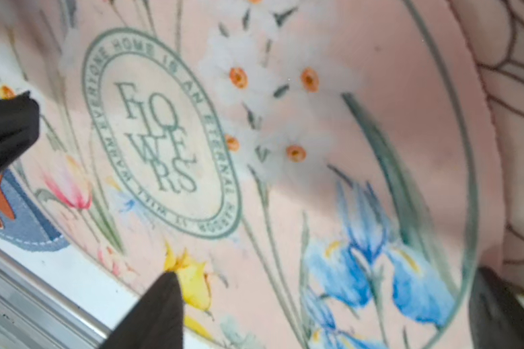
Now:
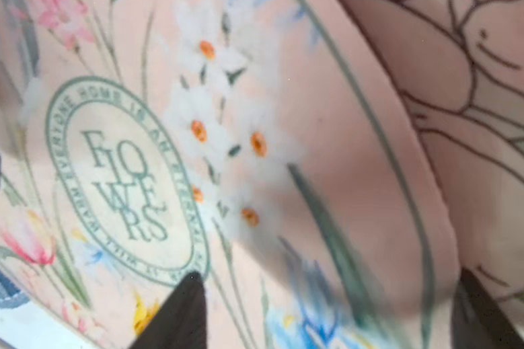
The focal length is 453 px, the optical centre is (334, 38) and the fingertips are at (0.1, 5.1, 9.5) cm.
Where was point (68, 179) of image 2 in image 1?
[103, 128]
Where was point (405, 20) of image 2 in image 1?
out of view
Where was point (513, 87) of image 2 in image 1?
out of view
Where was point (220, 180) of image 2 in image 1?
[260, 124]
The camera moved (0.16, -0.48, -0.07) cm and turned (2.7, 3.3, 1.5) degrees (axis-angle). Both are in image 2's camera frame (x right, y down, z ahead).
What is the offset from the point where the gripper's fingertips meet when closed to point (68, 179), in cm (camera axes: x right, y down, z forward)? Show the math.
In image 1: (103, 128)
Lens distortion: small, but non-square pixels can throw off triangulation
Depth by eye ≈ 14.1 cm
Right of the camera ≈ -8.3 cm
Down from the camera ≈ 4.1 cm
From the fingertips = (right, down, depth) - fingertips = (-8.3, 4.1, 14.1) - (0.1, 5.1, 9.5) = (-8.4, -1.0, 4.6) cm
Would closing now pinch that exact spot? no
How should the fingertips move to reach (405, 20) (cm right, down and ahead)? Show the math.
In image 1: out of view, so can't triangulate
Depth by eye ≈ 8.4 cm
Right of the camera = (x - centre x) × depth / focal length = (405 - 334) × 8.4 / 453 = 1.3 cm
Down from the camera = (y - centre y) × depth / focal length = (20 - 38) × 8.4 / 453 = -0.3 cm
From the fingertips = (right, down, depth) - fingertips = (1.3, -0.3, 8.4) - (0.1, 5.1, 9.5) = (1.2, -5.4, -1.1) cm
Would closing now pinch that exact spot? no
